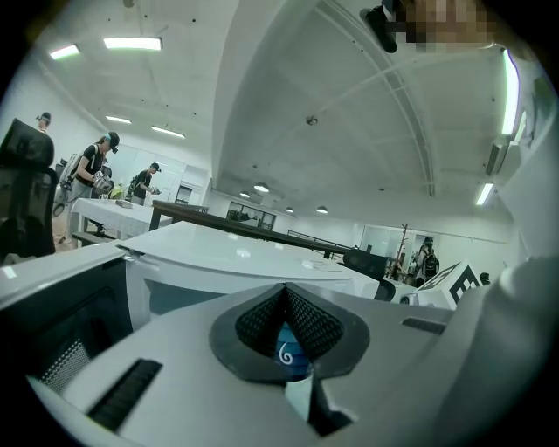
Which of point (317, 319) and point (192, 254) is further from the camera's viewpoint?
point (192, 254)

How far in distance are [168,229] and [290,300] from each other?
0.246 meters

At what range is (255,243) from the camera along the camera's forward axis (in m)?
0.338

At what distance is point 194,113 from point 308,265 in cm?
442.6

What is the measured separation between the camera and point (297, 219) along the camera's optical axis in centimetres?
704.6

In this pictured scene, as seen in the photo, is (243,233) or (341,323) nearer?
(341,323)

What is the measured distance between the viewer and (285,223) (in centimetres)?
694.2

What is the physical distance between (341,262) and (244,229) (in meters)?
0.748

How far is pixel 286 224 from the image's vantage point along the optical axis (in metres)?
6.951

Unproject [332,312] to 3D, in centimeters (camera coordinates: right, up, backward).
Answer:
(2.8, -5.0, -5.9)

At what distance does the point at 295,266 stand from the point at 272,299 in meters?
0.139

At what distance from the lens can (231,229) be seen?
0.854m

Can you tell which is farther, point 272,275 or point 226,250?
point 226,250

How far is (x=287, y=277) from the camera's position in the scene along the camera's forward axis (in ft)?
0.544

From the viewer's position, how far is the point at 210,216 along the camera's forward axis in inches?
30.52

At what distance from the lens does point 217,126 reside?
4.807 ft

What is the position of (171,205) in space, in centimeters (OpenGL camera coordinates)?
(-65.8, 8.4, -66.5)
